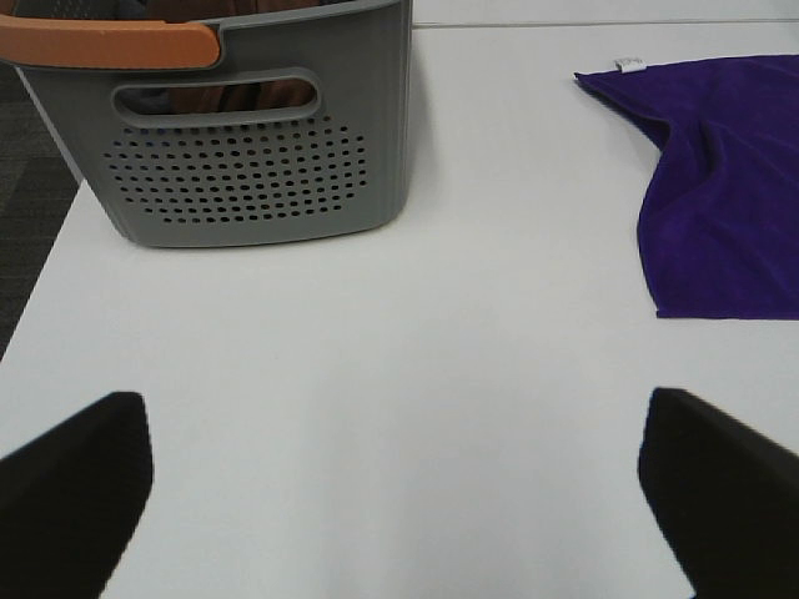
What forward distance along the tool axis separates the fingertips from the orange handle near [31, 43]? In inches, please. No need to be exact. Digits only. 10
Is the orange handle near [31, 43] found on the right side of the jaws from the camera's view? no
